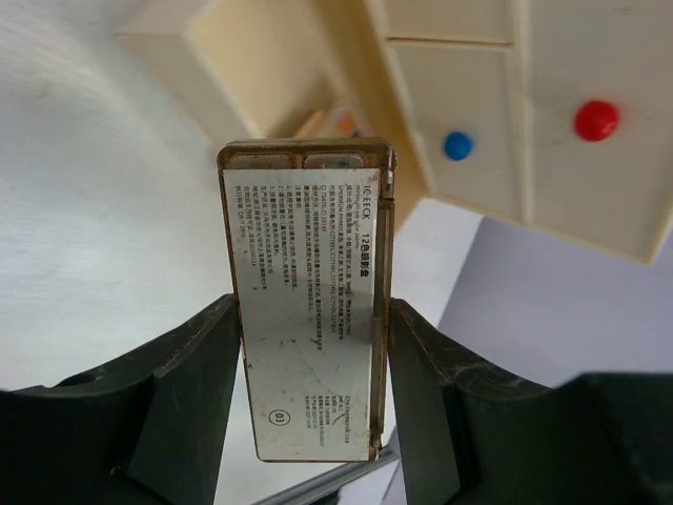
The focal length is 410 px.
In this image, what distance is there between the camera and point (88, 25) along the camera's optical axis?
0.686 ft

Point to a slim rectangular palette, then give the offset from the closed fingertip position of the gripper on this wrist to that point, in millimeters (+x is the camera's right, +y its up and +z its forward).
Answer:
(304,263), offset (-2, 15, -21)

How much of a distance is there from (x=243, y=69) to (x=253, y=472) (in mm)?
417

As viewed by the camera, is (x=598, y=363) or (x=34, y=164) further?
(x=598, y=363)

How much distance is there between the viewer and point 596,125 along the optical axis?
18.8cm

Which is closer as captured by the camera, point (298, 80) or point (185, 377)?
point (185, 377)

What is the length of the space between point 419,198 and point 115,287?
0.240 m

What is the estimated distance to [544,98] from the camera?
199 millimetres

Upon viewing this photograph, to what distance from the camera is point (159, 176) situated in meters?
0.265

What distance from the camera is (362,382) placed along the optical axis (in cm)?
14.8

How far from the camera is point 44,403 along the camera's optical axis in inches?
1.84

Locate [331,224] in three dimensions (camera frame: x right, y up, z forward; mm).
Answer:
(1, 9, 122)

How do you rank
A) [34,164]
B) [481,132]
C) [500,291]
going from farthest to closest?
[500,291], [481,132], [34,164]

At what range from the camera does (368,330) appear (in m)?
0.139

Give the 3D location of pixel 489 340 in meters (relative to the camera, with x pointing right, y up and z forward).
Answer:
(0.271, -0.141, 0.693)

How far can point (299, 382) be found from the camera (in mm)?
149

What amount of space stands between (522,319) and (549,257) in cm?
10.8

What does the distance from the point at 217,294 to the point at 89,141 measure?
0.150 metres
